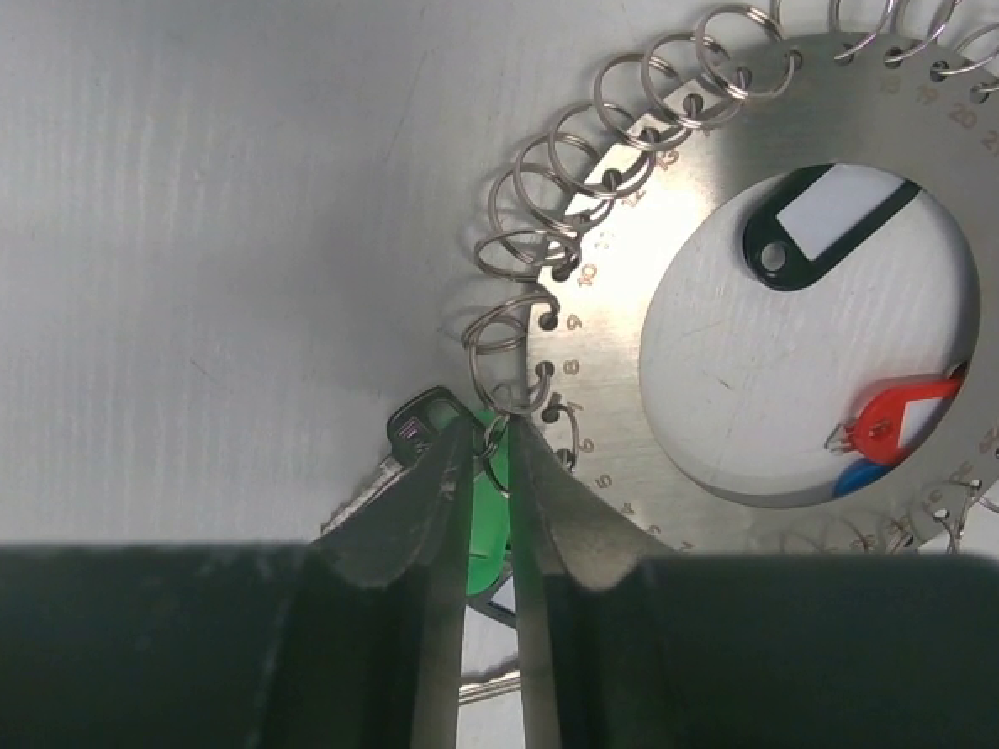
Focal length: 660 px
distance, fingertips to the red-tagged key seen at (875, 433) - 10 cm
